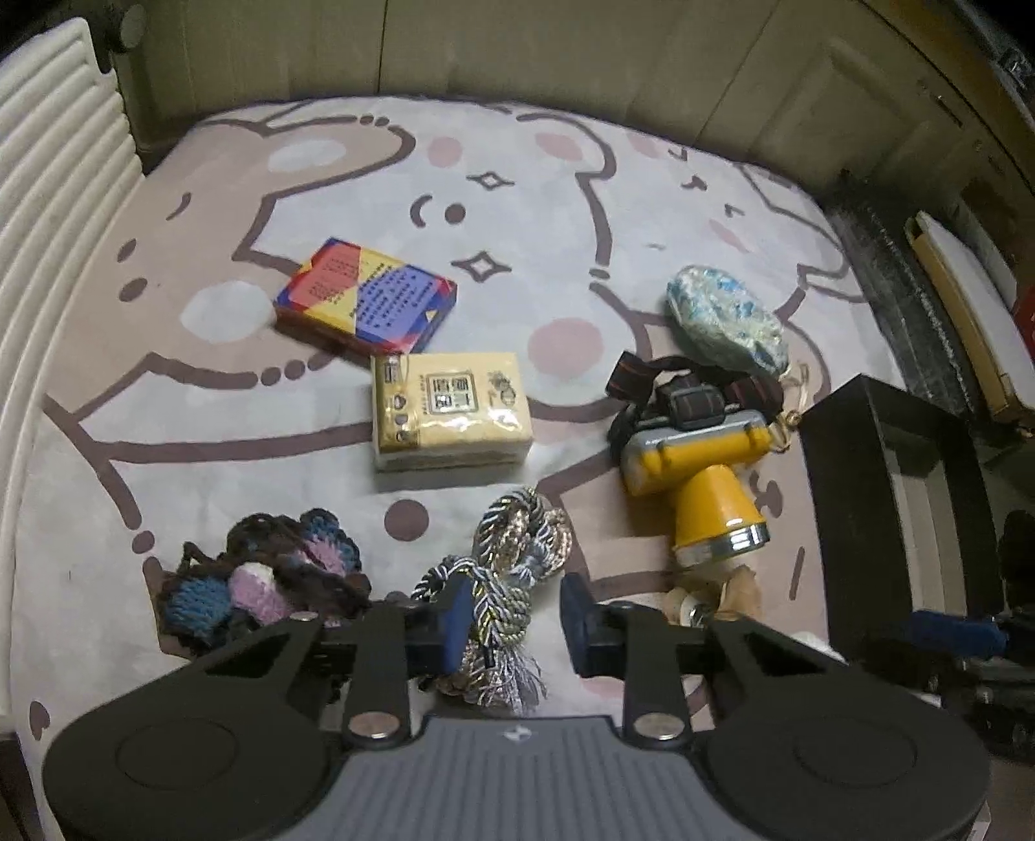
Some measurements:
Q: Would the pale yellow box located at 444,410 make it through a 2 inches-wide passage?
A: no
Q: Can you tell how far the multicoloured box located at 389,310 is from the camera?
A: approximately 10.4 inches
